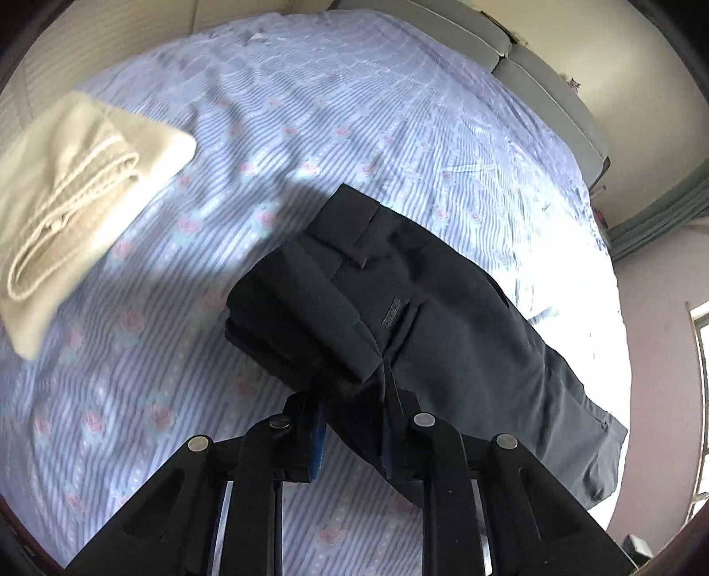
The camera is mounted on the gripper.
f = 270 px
Determine whether the spot at <362, 119> is located at a distance greater than 140 mm from the camera. Yes or no?
Answer:
Yes.
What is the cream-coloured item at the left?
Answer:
It is a folded piece of cream cloth that looks like a towel.
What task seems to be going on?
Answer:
The gripper seems to be folding or handling a dark garment.
Looking at this photo, what's the depth of the spot at <216, 325>?
Answer:
161 mm.
From the camera's point of view, how much farther is the spot at <480, 290> than the spot at <202, 317>?
Answer:
61 mm.
Work out whether the folded black fabric pants near <399, 310> or the striped blue floral bedsheet near <265, 132> is the more distant one.
Answer:
The striped blue floral bedsheet.
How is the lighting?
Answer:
Bright at the right, dimmer elsewhere
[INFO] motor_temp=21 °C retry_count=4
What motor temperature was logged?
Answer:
The logged motor temperature was 21 °C.
